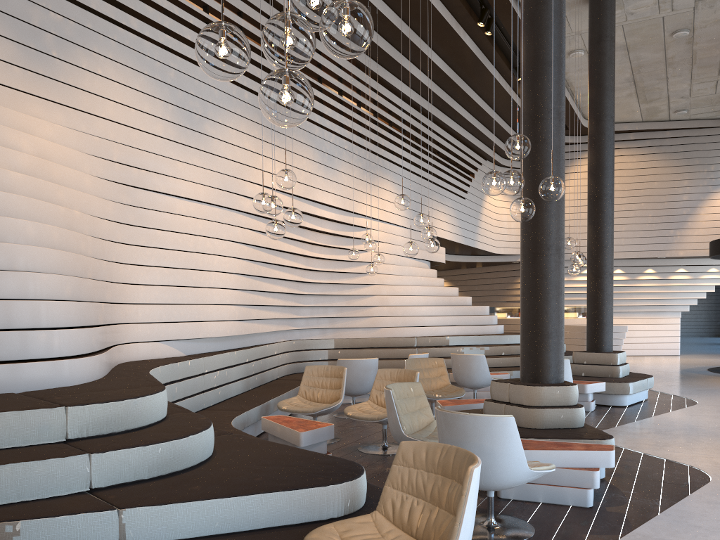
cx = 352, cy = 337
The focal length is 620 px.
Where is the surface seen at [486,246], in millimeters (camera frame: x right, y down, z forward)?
(3457, -2336, 15980)

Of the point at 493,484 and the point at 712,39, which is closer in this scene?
the point at 493,484

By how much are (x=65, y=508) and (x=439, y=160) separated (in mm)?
11738

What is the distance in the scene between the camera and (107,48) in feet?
17.9

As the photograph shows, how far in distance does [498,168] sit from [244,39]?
621 inches

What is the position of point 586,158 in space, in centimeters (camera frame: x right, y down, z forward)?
(625, -478, 1661)

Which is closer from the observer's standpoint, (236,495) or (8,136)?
(236,495)

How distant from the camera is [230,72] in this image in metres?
1.88

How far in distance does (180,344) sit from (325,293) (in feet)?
12.5

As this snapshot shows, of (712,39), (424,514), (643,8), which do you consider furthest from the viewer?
(712,39)

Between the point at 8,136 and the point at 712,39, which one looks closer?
the point at 8,136

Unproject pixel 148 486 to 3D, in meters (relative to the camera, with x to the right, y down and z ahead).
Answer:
(-0.94, 0.69, 2.85)

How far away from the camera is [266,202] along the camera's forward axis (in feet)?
15.9

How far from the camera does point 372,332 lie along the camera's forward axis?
10425mm

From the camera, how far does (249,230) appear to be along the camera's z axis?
737 centimetres

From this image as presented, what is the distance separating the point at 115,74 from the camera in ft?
18.1

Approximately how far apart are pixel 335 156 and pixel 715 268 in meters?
13.0

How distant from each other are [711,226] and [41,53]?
52.7 ft

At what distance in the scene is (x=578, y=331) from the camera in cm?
1705

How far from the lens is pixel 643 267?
17.1m

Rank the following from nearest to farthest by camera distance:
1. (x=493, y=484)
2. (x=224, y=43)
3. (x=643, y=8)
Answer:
(x=224, y=43) < (x=493, y=484) < (x=643, y=8)

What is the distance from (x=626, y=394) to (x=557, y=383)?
3.71 meters

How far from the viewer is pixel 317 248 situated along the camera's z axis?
30.2 feet
